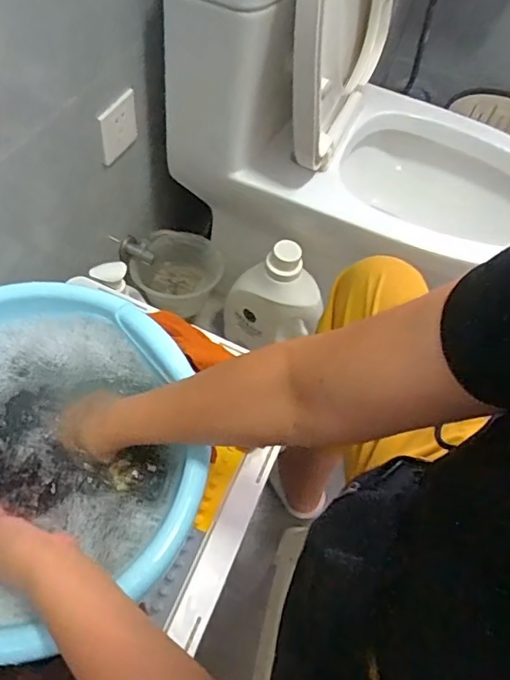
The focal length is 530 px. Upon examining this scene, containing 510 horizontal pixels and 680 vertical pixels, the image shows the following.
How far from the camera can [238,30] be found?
2.218ft

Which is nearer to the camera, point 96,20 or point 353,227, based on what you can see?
point 96,20

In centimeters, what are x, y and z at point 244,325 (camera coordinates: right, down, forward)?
(-3.0, -3.4, 105.2)

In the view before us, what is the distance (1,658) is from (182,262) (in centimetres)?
78.6

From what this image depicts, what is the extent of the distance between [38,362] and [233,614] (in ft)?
1.853

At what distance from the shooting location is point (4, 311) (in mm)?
562

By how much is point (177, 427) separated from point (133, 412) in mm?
46

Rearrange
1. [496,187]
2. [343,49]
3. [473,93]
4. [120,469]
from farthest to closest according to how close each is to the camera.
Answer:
[473,93]
[496,187]
[343,49]
[120,469]

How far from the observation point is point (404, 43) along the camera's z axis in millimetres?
1189

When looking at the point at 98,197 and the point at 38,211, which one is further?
the point at 98,197

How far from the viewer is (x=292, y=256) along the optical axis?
88.9cm

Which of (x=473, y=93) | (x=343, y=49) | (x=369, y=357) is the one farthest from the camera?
(x=473, y=93)

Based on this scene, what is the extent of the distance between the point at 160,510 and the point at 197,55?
24.08 inches

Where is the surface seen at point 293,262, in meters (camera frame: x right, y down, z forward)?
(0.055, -0.134, 0.889)

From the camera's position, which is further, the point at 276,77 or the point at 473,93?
the point at 473,93

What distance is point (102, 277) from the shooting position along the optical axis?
0.825 metres

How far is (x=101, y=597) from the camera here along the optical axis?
1.302ft

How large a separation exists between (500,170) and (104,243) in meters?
0.748

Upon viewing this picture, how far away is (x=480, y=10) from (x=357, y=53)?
37.4 centimetres

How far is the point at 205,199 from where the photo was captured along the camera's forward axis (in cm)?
99.7

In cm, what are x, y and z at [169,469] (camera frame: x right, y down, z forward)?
(-9.2, 12.7, 54.1)

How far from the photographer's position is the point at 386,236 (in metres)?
0.840

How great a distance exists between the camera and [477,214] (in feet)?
3.449
